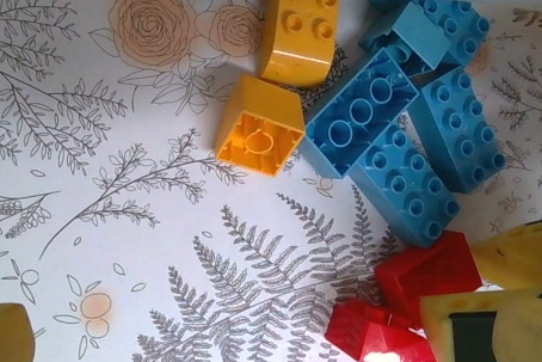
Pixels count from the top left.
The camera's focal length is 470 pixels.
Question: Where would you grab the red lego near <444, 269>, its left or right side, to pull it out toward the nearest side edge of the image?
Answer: Right.

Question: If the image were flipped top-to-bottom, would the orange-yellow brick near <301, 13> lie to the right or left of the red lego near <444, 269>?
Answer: Left.

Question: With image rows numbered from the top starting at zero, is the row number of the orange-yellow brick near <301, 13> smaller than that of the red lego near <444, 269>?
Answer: Yes.

